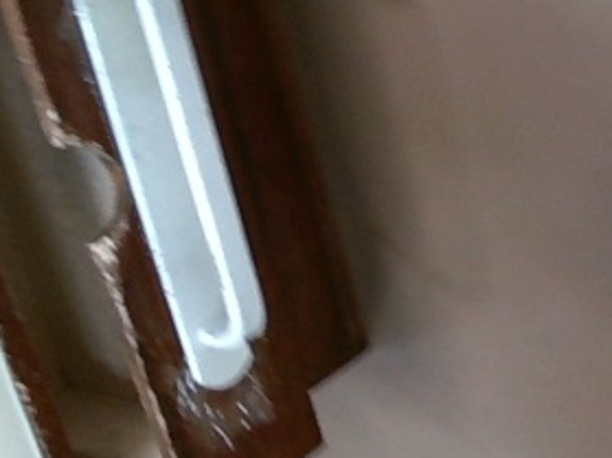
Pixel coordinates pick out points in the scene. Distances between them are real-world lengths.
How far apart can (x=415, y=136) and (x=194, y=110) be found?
0.17 metres

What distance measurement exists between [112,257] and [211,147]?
0.193ft

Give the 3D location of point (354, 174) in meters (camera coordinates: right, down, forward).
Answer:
(0.031, -0.034, 0.524)

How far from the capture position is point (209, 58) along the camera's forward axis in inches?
19.12

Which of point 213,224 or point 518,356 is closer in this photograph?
point 213,224

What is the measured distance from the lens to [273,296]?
51.9cm

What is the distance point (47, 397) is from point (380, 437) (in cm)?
25.8

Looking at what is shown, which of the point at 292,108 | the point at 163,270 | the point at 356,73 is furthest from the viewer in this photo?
the point at 292,108

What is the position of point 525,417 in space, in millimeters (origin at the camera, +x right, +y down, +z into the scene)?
(131, 113, 497)

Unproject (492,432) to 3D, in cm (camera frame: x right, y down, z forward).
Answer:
(11.7, 12.7, 52.3)

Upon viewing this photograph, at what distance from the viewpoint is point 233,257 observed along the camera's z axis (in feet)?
1.19

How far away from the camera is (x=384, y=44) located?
466mm

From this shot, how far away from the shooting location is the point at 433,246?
499 millimetres

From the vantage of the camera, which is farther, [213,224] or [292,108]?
[292,108]

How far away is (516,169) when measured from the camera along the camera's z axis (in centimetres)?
43.3

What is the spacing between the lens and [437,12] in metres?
0.43

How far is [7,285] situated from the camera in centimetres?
41.9

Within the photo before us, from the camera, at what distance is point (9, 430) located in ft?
1.39

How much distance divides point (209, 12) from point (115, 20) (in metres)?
0.15

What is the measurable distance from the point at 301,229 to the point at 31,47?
235 millimetres

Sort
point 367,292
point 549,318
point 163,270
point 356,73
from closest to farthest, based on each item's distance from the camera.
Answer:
point 163,270, point 549,318, point 356,73, point 367,292

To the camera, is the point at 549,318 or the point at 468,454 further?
the point at 468,454

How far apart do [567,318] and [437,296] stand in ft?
0.30
